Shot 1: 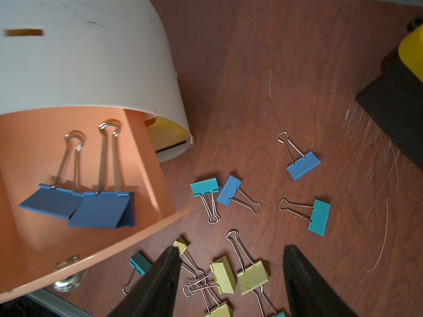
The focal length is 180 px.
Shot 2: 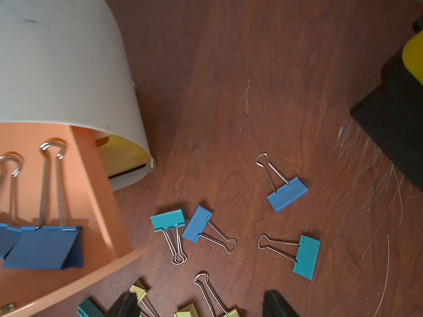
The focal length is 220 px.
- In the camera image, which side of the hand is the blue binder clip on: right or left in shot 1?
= left
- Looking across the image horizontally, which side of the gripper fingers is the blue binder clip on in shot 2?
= left
